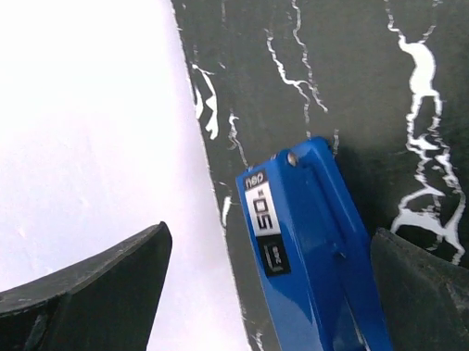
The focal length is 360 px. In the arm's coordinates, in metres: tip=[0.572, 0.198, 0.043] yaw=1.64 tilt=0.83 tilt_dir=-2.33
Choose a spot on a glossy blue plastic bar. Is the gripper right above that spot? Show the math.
Glossy blue plastic bar: at (308, 270)
Where the gripper would land: (305, 215)
Offset right in the picture ≈ 0.023 m
Offset up in the picture ≈ -0.006 m
Picture right, in the arm's axes = (cos(yaw), sin(yaw)) = (cos(1.64), sin(1.64)) = (-0.069, 0.998)
Picture up, in the arm's axes = (-sin(yaw), cos(yaw)) = (-0.998, -0.069)
Move = offset right × picture right + offset up × picture up = 0.023 × (-0.069, 0.998) + (-0.006) × (-0.998, -0.069) = (0.004, 0.023) m
New position = tip + move = (0.572, 0.198) + (0.004, 0.023) = (0.576, 0.221) m
Length of the move = √(0.004² + 0.023²) = 0.023 m
Lined up (within 0.02 m)? 0.023 ≥ 0.02, so no
